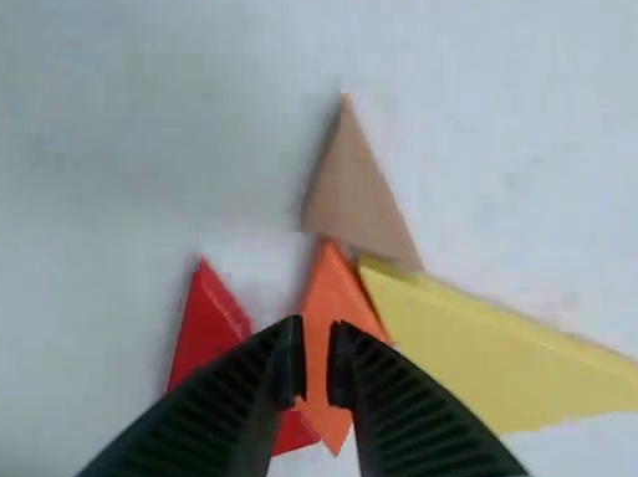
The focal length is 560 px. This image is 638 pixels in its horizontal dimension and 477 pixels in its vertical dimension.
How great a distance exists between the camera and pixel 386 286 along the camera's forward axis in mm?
144

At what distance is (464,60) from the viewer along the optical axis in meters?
0.124

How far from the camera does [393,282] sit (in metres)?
0.143

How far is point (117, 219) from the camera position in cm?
14.9

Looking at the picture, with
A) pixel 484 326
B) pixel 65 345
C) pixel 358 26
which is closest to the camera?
pixel 358 26

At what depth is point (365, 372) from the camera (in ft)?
0.349

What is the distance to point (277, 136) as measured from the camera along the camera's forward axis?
0.443 ft

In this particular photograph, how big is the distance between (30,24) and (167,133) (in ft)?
0.122

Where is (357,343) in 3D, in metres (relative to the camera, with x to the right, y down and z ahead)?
(0.008, 0.022, 0.115)

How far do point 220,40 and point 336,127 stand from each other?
0.032 metres

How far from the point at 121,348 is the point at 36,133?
65mm

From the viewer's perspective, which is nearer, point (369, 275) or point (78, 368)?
point (369, 275)

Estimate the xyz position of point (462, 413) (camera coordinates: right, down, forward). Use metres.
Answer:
(0.024, 0.030, 0.094)

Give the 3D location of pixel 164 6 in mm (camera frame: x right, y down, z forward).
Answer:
(-34, -51, 125)

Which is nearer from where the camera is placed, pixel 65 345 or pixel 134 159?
pixel 134 159

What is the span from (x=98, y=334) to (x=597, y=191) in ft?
0.463

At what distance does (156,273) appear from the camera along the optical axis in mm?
155

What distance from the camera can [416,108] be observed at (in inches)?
5.08

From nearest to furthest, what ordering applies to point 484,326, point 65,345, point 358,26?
point 358,26 < point 484,326 < point 65,345

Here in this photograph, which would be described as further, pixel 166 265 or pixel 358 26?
pixel 166 265

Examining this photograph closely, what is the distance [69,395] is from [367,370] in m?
0.116

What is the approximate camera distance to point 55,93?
0.136 meters
